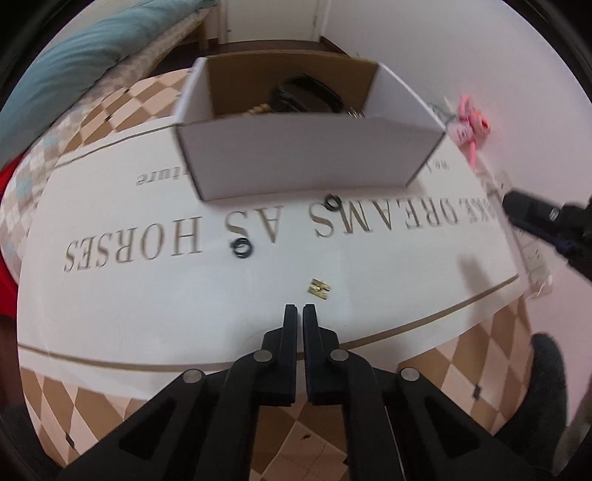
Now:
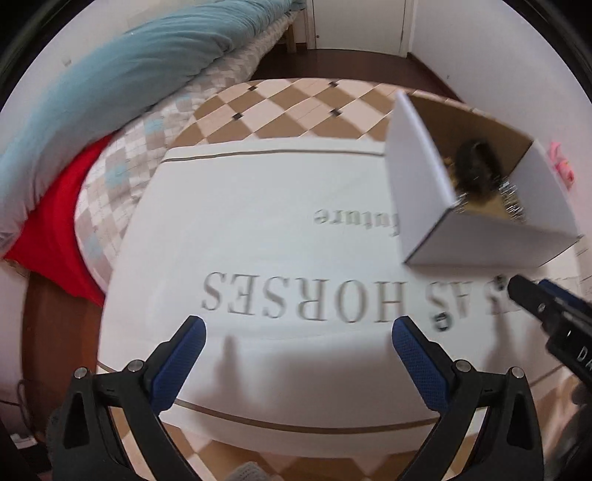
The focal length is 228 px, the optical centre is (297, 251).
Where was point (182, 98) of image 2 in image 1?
[75, 111]
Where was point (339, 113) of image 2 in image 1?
hidden
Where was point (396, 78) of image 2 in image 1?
hidden
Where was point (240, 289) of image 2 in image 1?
[84, 250]
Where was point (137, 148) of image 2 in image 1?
[38, 161]
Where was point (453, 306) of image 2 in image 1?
[256, 232]
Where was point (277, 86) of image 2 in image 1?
[145, 84]
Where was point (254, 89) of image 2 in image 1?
[128, 91]
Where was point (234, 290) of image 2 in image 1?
[81, 251]
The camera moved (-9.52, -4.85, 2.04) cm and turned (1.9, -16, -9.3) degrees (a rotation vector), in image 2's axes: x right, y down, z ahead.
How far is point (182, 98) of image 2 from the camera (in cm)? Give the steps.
In image 1: (75, 111)
Lens distortion: too large to triangulate
Estimated depth ~ 26.7 cm
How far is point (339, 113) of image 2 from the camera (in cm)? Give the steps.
In image 1: hidden, so can't triangulate
Estimated depth ~ 22.8 cm
